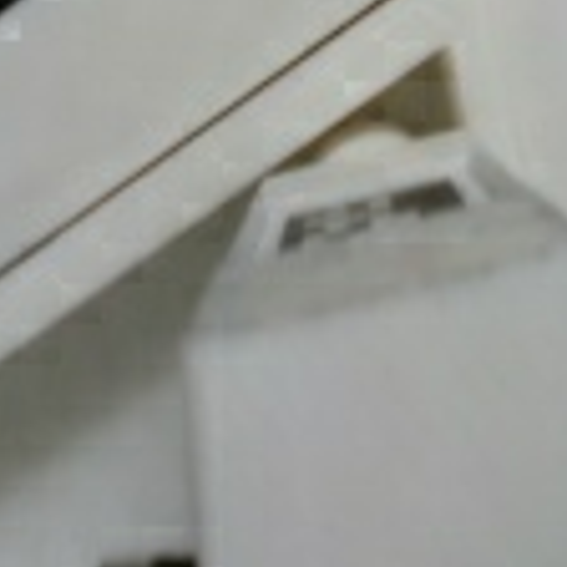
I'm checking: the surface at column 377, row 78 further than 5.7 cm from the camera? Yes
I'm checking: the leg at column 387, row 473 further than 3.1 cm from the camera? Yes
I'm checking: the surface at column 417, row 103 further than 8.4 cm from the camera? Yes
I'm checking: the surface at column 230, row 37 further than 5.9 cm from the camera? Yes
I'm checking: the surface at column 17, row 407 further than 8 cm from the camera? Yes
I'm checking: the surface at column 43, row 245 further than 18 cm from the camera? No
